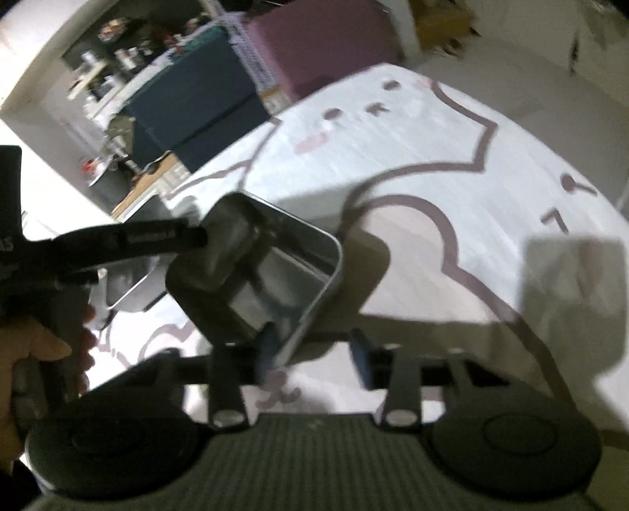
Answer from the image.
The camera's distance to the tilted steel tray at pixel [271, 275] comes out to 22.4 cm.
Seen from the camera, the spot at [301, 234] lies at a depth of 19.7 cm.
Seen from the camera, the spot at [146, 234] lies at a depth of 14.4 cm.
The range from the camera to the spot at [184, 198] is 36.0 cm.
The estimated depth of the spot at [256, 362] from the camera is 8.8 cm.
